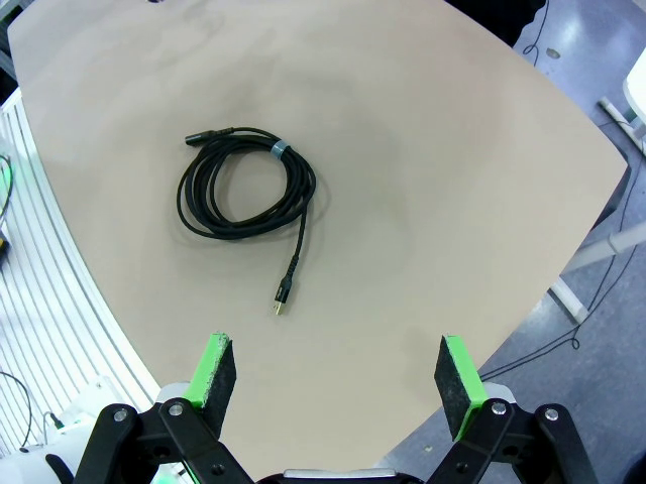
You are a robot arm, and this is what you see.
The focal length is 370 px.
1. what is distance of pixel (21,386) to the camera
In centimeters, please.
48.5 centimeters.
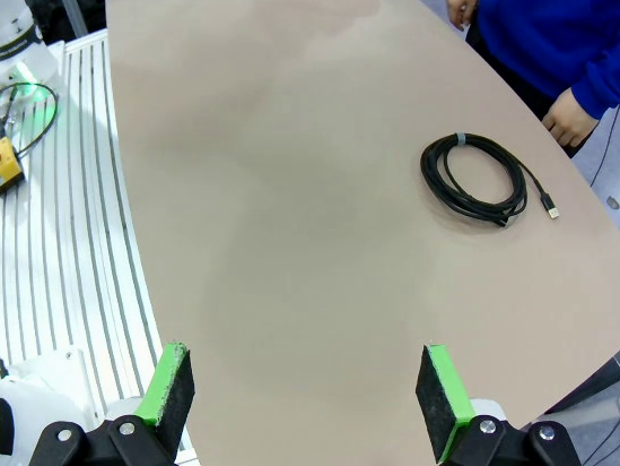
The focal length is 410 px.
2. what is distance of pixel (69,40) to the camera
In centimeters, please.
177.6 centimeters.
